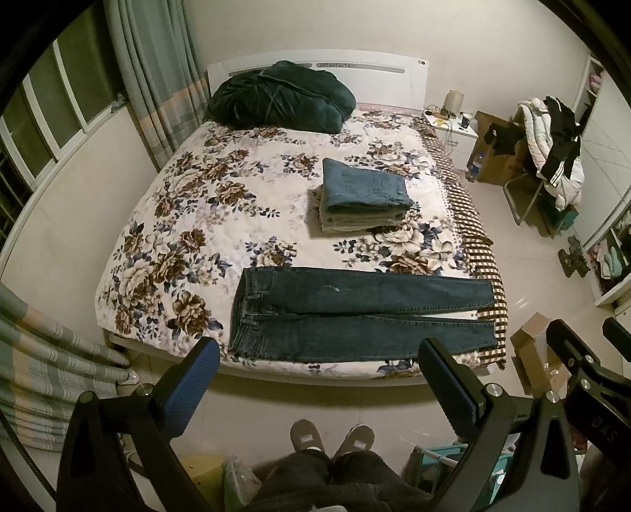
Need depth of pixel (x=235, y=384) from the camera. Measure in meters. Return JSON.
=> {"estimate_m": 1.024}
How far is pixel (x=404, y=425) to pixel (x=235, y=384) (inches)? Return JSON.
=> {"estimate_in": 32.9}
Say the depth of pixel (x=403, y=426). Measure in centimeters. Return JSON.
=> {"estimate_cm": 91.6}
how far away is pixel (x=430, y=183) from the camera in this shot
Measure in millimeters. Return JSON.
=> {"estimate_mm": 1032}
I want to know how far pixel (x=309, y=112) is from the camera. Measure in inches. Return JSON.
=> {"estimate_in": 48.5}
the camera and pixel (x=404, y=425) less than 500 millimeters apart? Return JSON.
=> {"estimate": false}
